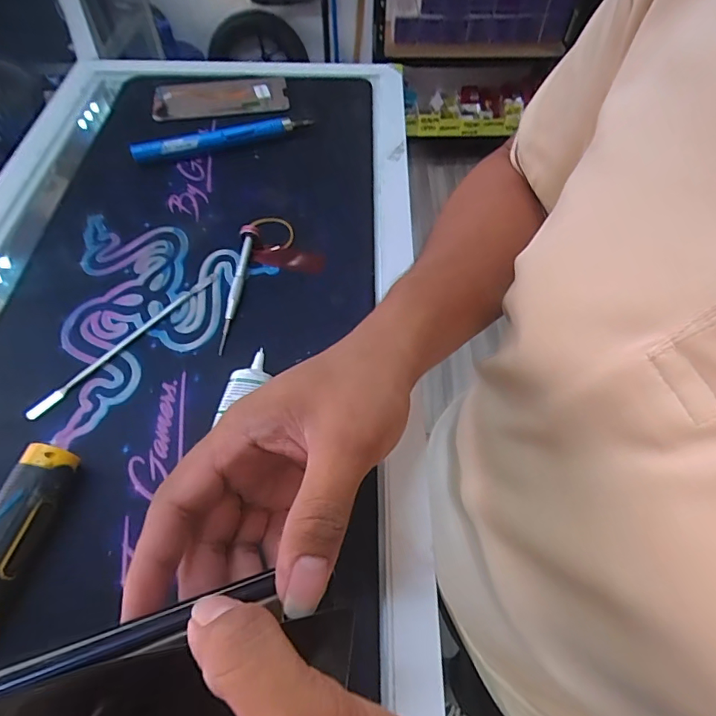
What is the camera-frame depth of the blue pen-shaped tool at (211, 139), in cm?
48.3
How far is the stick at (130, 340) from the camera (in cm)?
35.3
